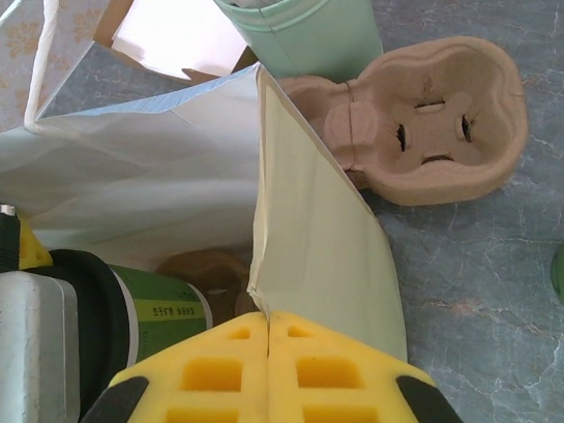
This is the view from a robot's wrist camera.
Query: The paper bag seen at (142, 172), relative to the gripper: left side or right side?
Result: left
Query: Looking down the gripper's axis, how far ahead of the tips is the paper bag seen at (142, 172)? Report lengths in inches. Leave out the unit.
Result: 3.5
